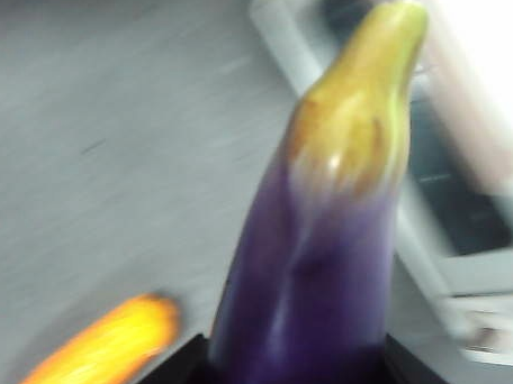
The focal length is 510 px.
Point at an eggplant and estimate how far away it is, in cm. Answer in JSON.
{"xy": [295, 345], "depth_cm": 8.6}
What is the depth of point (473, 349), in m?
0.43
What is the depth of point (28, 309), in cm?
36.2
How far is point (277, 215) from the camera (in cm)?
9.2
